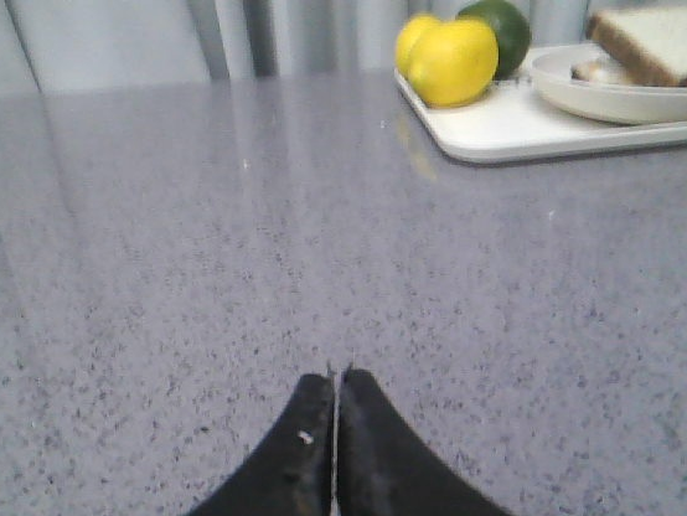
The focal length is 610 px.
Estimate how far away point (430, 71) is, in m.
0.487
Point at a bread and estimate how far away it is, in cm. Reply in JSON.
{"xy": [669, 46], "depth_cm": 41.9}
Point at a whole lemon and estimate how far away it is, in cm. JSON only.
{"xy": [453, 61], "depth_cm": 48.2}
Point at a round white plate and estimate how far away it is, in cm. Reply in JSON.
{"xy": [626, 104], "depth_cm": 40.8}
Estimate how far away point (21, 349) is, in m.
0.261
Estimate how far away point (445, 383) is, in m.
0.217
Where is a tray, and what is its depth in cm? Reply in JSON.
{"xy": [511, 124], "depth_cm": 46.7}
